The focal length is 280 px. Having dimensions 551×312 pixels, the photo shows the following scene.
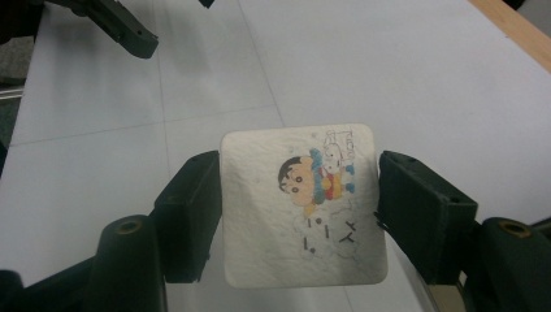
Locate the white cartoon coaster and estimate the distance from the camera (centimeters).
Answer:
(302, 206), 8.6 centimeters

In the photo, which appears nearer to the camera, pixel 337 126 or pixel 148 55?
pixel 337 126

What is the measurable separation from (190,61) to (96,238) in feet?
0.546

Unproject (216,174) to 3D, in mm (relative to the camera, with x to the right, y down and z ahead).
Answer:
(-18, 6, 88)

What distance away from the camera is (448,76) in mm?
280

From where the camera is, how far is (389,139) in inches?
9.05

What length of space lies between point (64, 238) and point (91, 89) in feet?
0.412

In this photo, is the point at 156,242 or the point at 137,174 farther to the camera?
the point at 137,174

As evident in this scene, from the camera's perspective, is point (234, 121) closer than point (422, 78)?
Yes

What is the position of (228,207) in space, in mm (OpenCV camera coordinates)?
(-15, 16, 88)

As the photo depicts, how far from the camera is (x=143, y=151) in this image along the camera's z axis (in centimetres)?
20.6

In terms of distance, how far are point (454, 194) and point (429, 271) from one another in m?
0.019

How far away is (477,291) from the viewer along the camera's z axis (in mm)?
60

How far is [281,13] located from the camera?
313mm

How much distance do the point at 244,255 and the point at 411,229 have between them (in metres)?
0.047

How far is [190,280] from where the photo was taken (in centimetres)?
6.8

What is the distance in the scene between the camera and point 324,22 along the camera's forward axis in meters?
0.310

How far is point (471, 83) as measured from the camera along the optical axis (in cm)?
27.6
